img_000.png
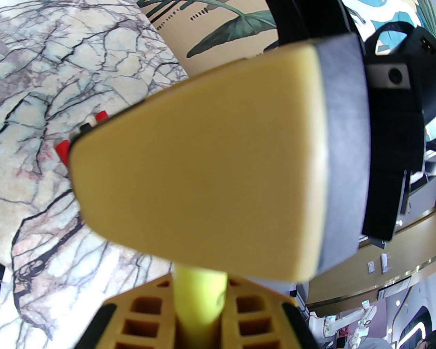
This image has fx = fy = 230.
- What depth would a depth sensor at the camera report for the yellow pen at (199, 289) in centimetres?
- 5.3 centimetres
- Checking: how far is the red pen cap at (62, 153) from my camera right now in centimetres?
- 21.1 centimetres
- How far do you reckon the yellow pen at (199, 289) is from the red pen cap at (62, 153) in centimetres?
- 22.0 centimetres
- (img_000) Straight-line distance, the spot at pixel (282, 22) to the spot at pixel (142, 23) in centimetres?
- 49.5 centimetres
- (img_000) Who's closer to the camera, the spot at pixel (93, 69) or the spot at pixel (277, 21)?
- The spot at pixel (277, 21)
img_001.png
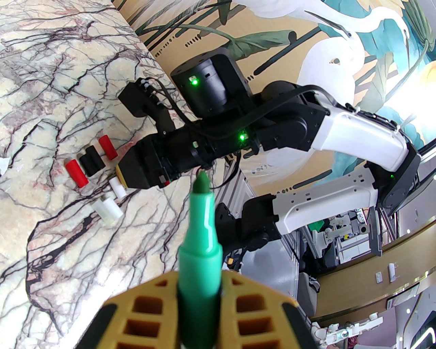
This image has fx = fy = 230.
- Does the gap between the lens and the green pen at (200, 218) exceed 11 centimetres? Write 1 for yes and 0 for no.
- 0
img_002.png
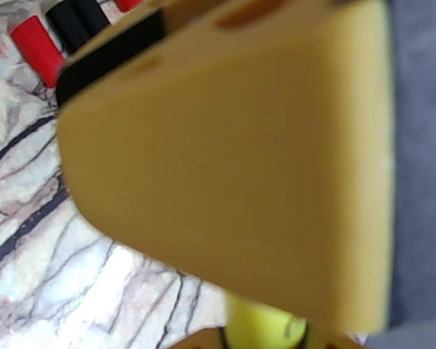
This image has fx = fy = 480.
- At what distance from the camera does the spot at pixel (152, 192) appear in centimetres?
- 5.0 centimetres
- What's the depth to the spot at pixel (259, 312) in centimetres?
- 7.5 centimetres
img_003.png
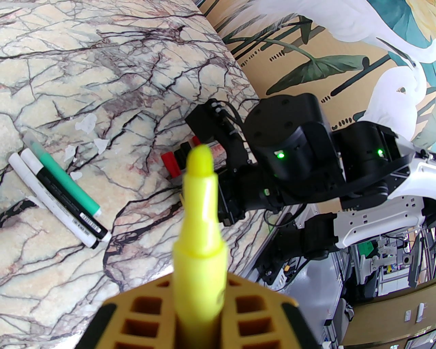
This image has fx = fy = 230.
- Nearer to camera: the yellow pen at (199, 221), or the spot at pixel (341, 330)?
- The yellow pen at (199, 221)
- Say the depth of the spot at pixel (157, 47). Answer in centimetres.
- 41.5 centimetres
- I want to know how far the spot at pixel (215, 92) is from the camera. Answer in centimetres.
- 49.0 centimetres
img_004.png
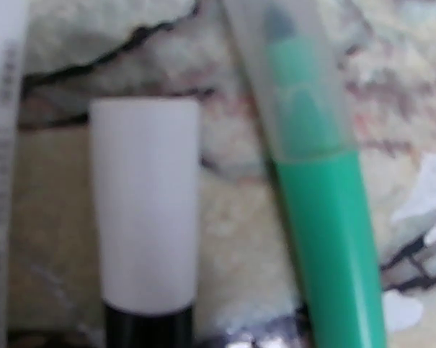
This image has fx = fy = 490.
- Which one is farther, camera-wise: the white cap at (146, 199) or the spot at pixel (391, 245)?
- The spot at pixel (391, 245)
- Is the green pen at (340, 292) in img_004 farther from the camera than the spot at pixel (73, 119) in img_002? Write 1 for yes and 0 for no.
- 1
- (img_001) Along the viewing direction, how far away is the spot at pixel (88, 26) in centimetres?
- 40.2 centimetres
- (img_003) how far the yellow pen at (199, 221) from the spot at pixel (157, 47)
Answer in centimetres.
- 45.3 centimetres
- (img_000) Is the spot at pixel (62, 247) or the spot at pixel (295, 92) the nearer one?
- The spot at pixel (295, 92)
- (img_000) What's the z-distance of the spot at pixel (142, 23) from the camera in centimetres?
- 45.5 centimetres
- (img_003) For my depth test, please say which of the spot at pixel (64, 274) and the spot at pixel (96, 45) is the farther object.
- The spot at pixel (96, 45)
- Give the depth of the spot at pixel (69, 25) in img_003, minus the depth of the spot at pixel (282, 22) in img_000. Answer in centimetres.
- 19.9 centimetres
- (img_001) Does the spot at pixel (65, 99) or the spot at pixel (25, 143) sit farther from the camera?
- The spot at pixel (65, 99)
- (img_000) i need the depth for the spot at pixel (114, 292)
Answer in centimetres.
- 21.0 centimetres
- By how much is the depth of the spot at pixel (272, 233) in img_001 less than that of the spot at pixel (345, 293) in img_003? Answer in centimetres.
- 164.3 centimetres
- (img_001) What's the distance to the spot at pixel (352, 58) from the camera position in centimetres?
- 46.3 centimetres
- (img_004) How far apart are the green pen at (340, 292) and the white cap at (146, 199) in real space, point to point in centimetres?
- 3.9 centimetres
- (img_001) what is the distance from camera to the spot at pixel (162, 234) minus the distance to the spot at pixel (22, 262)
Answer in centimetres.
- 19.1 centimetres
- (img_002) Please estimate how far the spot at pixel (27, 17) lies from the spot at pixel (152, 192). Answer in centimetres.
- 22.7 centimetres
